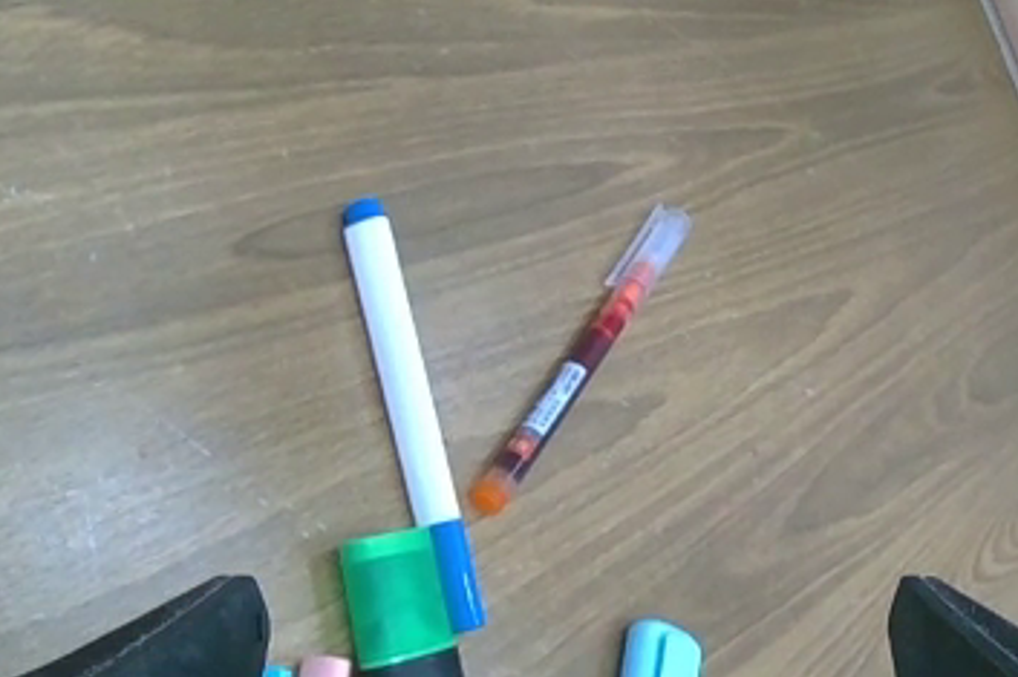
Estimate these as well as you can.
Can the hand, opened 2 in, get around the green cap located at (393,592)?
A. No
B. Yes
B
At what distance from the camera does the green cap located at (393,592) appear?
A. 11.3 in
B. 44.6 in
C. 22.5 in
A
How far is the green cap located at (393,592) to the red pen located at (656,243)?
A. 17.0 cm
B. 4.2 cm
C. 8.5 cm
A
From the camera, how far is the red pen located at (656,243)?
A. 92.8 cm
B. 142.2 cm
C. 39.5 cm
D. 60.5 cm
C
